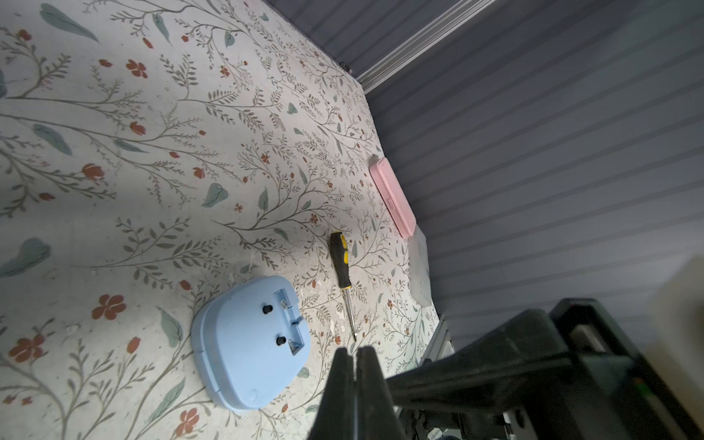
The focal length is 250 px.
From the spot at (342, 285) to the black-and-yellow screwdriver at (340, 266) it is 27mm.
distance from the spot at (198, 134) to the spot at (462, 126) is roughly 635mm
Between the spot at (342, 285) and the spot at (462, 126), the nearer to the camera turns out to be the spot at (342, 285).
Given the spot at (373, 33) and the black-and-yellow screwdriver at (340, 266), the farther one from the lens is the spot at (373, 33).
Measured from the camera, the spot at (289, 112) is 405mm away.
The distance from the spot at (536, 294) to the spot at (373, 33) is 739mm.
Of the two, the spot at (536, 294) and the spot at (198, 134), the farther is the spot at (536, 294).
The estimated depth of the spot at (627, 302) from the camera is 523mm.
